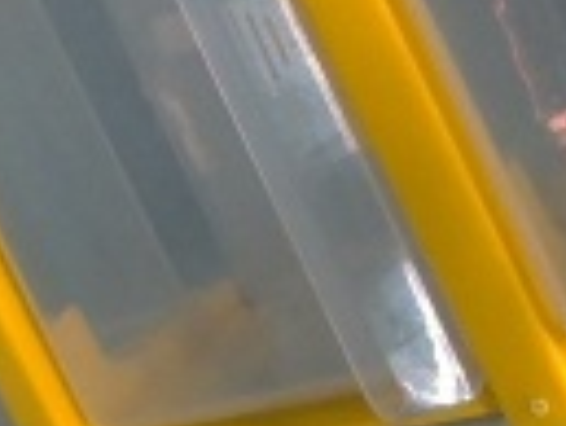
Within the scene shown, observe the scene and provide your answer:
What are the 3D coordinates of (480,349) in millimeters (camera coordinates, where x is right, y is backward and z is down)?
(27, -138, 18)

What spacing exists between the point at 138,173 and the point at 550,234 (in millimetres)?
67

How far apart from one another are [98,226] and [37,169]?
16mm

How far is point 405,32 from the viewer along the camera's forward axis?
12.6cm

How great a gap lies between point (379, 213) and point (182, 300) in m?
0.046

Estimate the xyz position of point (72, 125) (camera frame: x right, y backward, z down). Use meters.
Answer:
(-0.037, -0.163, -0.015)

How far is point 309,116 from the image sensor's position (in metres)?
0.133

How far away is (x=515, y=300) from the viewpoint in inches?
5.24

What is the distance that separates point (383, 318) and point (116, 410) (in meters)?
0.066

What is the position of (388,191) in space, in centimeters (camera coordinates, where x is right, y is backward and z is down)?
(1.4, -13.4, -0.3)

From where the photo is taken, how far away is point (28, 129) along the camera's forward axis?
6.59 inches

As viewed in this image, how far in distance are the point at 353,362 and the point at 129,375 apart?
53 mm

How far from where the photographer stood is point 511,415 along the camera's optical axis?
14.0cm

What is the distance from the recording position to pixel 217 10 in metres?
0.131

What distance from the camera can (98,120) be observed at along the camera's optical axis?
0.524 ft

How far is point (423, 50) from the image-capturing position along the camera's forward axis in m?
0.127

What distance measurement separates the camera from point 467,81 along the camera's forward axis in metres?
0.127
